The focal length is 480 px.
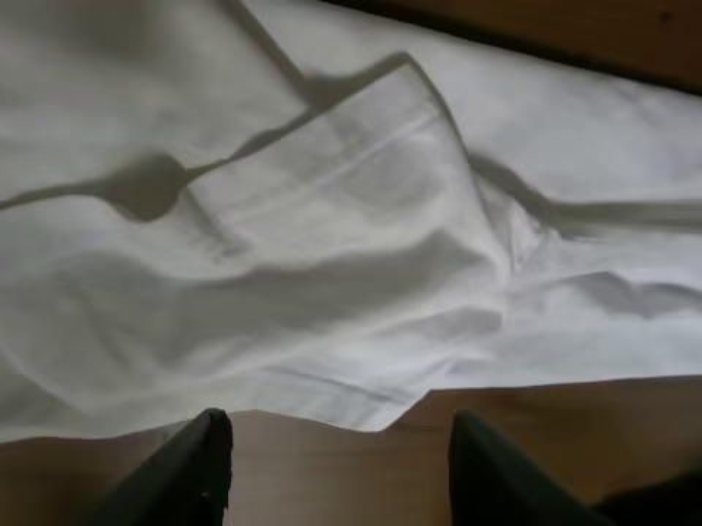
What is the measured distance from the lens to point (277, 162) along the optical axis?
0.560ft

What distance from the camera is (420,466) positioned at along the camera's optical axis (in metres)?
0.307

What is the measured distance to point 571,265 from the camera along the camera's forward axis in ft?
0.796

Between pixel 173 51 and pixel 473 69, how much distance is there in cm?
10.8

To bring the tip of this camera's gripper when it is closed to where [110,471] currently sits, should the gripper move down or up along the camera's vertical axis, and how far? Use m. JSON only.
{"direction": "down", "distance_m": 0.069}

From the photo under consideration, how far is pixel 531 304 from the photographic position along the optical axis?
0.248 meters

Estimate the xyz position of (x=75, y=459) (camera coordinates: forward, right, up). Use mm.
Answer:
(217, -130, -93)

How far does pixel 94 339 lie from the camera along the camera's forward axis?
17.6 cm

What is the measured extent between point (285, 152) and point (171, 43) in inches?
1.97

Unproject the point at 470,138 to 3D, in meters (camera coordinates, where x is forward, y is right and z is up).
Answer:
(0.196, 0.048, 0.051)

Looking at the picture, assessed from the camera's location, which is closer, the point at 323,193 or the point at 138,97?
the point at 138,97

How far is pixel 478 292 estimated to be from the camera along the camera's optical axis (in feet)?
0.733

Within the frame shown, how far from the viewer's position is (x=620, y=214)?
0.241 m

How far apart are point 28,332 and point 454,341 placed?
183 millimetres

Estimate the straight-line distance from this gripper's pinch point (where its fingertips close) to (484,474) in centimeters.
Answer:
3.5

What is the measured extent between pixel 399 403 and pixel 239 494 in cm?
10.6

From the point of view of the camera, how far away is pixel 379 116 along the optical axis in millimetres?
175

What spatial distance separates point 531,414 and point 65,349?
10.78 inches

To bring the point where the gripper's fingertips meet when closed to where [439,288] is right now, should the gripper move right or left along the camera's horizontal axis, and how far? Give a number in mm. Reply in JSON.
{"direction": "right", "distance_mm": 44}

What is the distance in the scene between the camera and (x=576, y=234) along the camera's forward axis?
0.769 ft

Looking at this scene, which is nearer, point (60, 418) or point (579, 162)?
point (60, 418)

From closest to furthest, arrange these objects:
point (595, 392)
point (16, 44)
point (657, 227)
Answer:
point (16, 44), point (657, 227), point (595, 392)

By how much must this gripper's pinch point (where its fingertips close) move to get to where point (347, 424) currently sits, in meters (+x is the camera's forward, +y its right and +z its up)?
(0.157, 0.003, -0.052)

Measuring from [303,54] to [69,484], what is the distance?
0.738 ft

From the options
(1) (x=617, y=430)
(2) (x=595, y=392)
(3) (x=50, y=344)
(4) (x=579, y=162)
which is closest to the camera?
(3) (x=50, y=344)

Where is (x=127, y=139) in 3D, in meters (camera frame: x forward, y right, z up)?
(0.153, -0.073, 0.041)
